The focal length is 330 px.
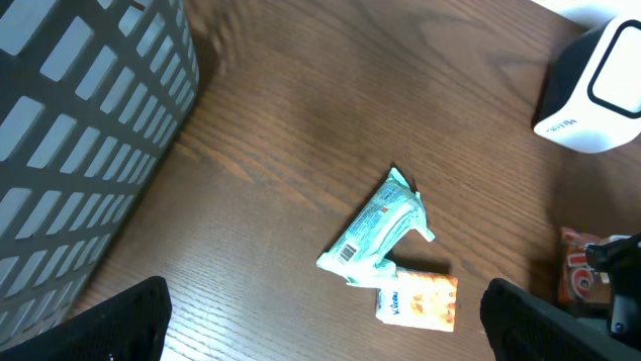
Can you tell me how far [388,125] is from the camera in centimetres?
36.8

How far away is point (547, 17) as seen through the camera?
1.357ft

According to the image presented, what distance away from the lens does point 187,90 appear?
0.280m

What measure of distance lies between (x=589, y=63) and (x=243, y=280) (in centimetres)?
40.9

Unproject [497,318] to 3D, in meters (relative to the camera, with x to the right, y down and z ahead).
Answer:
(0.048, 0.037, 0.088)

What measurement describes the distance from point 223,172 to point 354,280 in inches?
6.70

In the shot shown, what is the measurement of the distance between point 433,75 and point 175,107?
0.282 metres

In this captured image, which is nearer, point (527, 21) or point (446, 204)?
point (446, 204)

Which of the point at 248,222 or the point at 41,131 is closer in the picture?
the point at 41,131

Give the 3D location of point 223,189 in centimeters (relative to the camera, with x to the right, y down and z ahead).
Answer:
(-9.8, 0.9, 33.6)

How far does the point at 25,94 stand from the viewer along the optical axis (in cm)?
11.8

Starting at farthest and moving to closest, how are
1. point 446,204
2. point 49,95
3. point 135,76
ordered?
1. point 446,204
2. point 135,76
3. point 49,95

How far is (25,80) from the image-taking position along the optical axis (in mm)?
115

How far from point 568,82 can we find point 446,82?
0.408 feet

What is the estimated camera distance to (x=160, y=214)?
1.064 ft

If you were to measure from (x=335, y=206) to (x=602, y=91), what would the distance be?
294mm

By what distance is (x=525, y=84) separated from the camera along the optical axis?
398 mm

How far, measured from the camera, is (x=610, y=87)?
32.4 centimetres

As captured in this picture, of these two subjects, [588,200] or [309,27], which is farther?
[588,200]

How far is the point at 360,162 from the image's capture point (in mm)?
358

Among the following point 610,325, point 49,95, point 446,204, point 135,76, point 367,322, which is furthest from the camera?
point 446,204

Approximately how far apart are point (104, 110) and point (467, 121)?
356mm

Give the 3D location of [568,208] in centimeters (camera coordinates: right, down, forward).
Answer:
(29.8, 3.4, 38.8)
